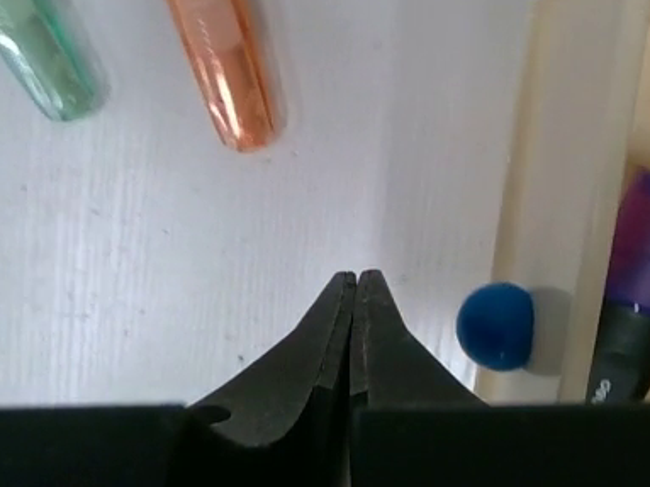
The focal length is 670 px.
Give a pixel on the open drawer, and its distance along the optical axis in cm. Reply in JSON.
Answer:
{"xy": [584, 128], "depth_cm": 11.1}

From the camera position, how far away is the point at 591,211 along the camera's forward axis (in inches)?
4.11

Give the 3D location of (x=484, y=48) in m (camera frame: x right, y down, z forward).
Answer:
(0.059, -0.072, 0.241)

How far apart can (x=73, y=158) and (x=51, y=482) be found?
24.9 cm

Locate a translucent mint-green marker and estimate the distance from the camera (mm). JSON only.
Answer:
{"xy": [11, 4], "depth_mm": 243}

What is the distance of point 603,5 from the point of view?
0.350 ft

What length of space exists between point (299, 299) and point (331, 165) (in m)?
0.056

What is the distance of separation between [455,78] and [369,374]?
7.06 inches

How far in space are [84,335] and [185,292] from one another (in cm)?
4.6

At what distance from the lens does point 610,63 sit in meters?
0.099

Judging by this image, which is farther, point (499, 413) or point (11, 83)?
point (11, 83)

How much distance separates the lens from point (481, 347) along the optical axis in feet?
0.468

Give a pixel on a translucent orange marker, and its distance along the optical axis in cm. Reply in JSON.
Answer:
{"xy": [214, 29], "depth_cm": 23.6}

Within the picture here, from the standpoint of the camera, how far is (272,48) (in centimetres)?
24.8

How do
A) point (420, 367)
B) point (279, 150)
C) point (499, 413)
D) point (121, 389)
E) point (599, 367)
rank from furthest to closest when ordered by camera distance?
point (121, 389) > point (279, 150) > point (599, 367) > point (420, 367) > point (499, 413)

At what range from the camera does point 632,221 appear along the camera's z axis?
0.508 ft

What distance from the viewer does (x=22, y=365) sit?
0.289 m

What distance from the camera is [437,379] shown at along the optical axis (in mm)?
87

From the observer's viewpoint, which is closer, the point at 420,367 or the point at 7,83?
the point at 420,367

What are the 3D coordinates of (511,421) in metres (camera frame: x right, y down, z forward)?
(0.009, 0.009, 0.033)
